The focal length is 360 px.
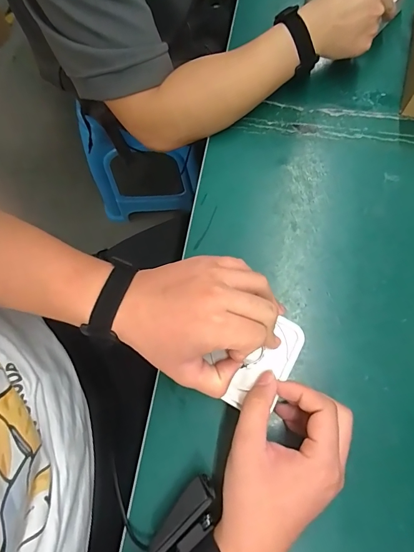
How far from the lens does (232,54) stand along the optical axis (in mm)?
415

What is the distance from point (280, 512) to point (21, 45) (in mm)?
1742

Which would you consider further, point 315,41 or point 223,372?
point 315,41

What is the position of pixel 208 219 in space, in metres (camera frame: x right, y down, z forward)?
(0.002, -0.077, 0.444)

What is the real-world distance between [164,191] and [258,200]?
658mm

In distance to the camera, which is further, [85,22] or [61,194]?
[61,194]

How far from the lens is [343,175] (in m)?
0.446

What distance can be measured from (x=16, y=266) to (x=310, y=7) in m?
0.433

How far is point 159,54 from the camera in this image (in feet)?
1.319

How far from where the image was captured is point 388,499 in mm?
374

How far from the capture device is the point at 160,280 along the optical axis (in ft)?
1.066

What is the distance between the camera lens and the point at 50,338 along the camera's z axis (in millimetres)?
467

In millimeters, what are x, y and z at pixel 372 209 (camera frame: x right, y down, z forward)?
(207, -88, 438)

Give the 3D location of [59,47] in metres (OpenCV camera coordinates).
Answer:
(-0.178, -0.279, 0.406)

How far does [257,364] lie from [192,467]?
125 millimetres

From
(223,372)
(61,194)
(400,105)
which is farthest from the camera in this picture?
(61,194)

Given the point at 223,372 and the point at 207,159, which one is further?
the point at 207,159

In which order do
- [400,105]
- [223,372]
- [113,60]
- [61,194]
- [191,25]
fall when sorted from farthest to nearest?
1. [61,194]
2. [191,25]
3. [400,105]
4. [113,60]
5. [223,372]

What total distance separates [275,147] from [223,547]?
0.418m

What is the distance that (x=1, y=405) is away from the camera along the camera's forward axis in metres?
0.326

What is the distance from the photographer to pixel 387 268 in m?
0.423

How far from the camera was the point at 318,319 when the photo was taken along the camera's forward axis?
1.353 feet

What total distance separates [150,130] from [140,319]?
253mm
